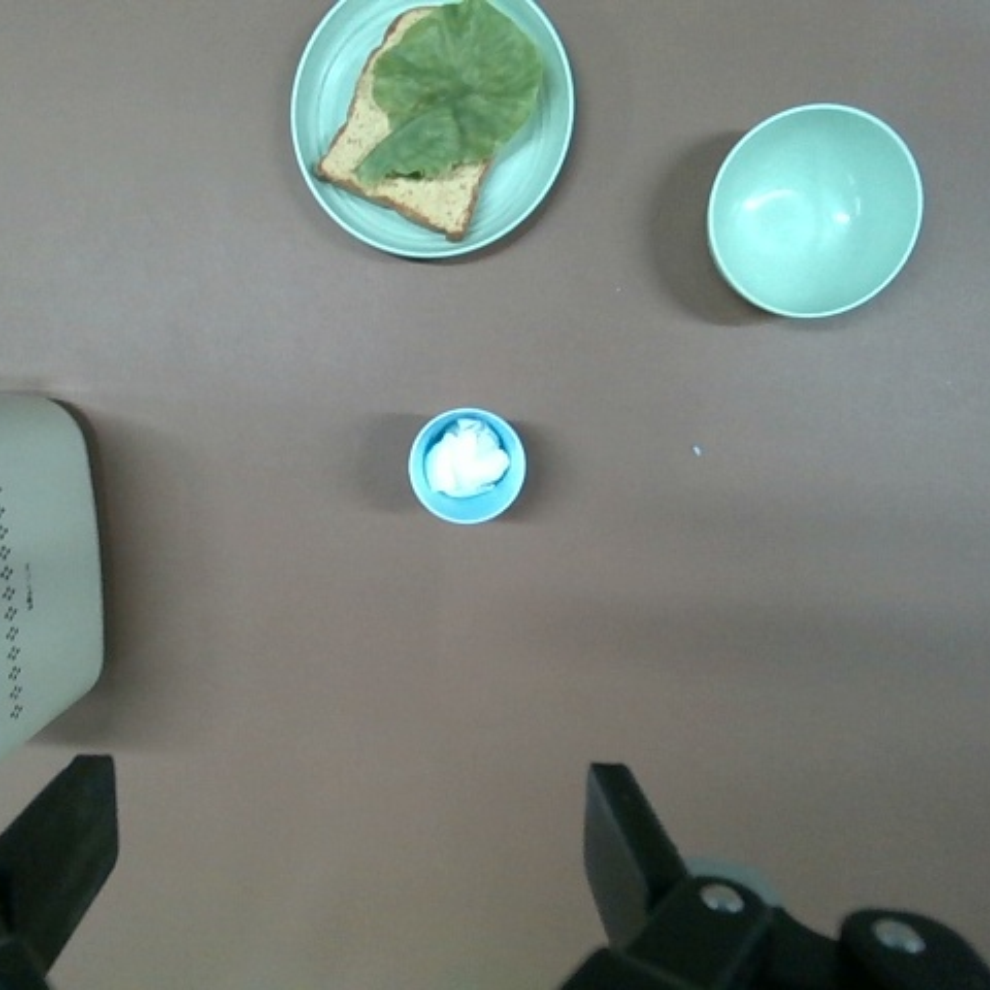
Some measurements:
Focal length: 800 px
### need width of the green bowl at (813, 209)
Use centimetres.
13.5cm

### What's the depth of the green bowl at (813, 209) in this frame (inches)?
21.9in

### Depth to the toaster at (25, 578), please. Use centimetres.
53.8cm

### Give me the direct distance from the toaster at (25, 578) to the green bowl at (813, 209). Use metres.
0.601m

